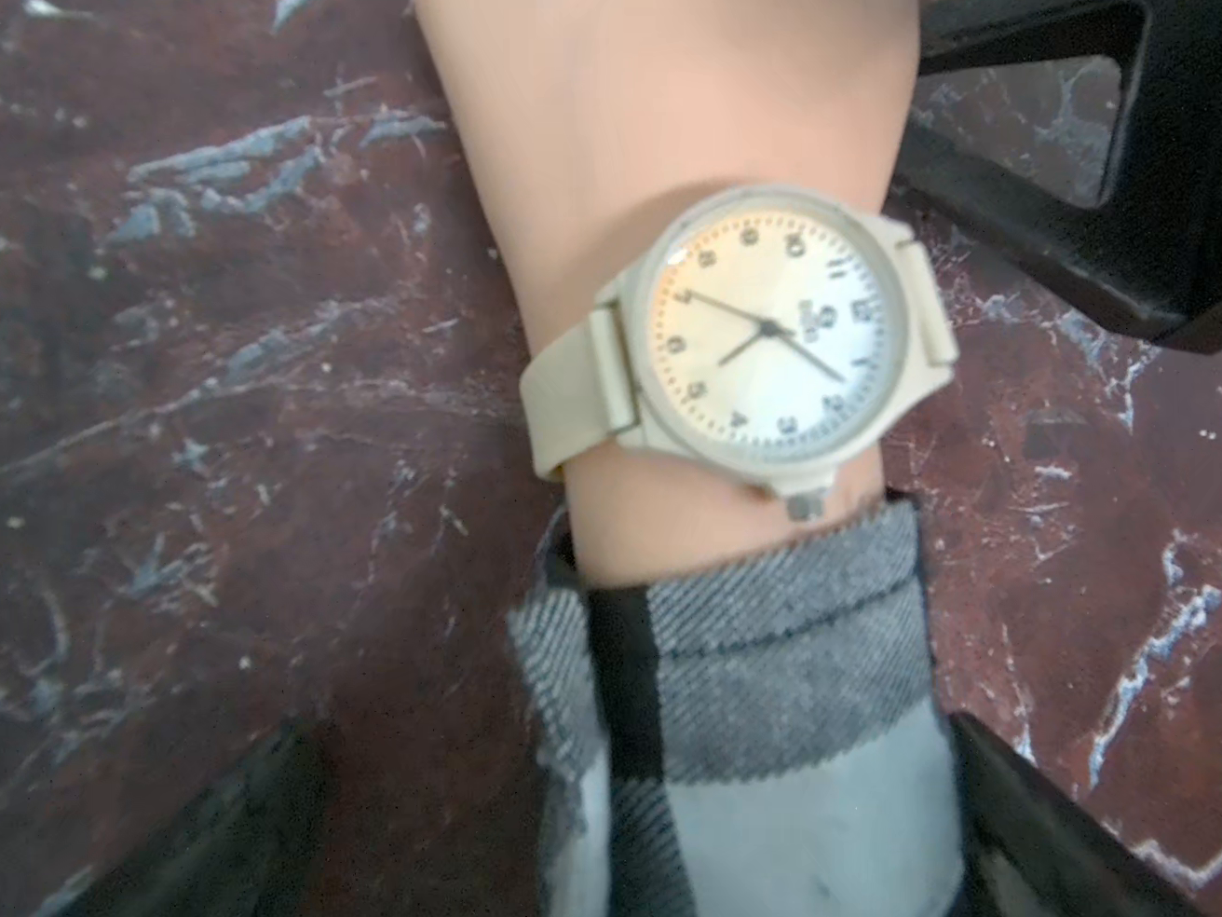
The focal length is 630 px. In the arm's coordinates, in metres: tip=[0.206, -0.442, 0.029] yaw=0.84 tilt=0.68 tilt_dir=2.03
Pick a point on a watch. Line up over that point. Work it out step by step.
Watch: pixel (756, 344)
Going straight down, the gripper lands at: (618, 741)
Gap right in the image ≈ 0.009 m
Gap up in the image ≈ 0.052 m
Image right, in the arm's axes = (cos(yaw), sin(yaw)) = (cos(0.84), sin(0.84)) = (0.667, 0.745)
Image up, in the arm's axes = (-sin(yaw), cos(yaw)) = (-0.745, 0.667)
Move = gap right × image right + gap up × image up = 0.009 × (0.667, 0.745) + 0.052 × (-0.745, 0.667) = (-0.033, 0.041) m
Goal = tip + move = (0.206, -0.442) + (-0.033, 0.041) = (0.173, -0.401) m
Distance to move = √((-0.033)² + 0.041²) = 0.053 m
Lined up to begin with (within 0.02 m)? 0.053 ≥ 0.02, so no
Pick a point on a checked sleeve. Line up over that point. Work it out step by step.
Checked sleeve: pixel (745, 700)
Going straight down, the gripper lands at: (618, 741)
Gap right in the image ≈ 0.008 m
Gap up in the image ≈ 0.012 m
Image right, in the arm's axes = (cos(yaw), sin(yaw)) = (cos(0.84), sin(0.84)) = (0.667, 0.745)
Image up, in the arm's axes = (-sin(yaw), cos(yaw)) = (-0.745, 0.667)
Move = gap right × image right + gap up × image up = 0.008 × (0.667, 0.745) + 0.012 × (-0.745, 0.667) = (-0.004, 0.014) m
Goal = tip + move = (0.206, -0.442) + (-0.004, 0.014) = (0.202, -0.428) m
Distance to move = √((-0.004)² + 0.014²) = 0.015 m
Lined up to begin with (within 0.02 m)? 0.015 < 0.02, so yes
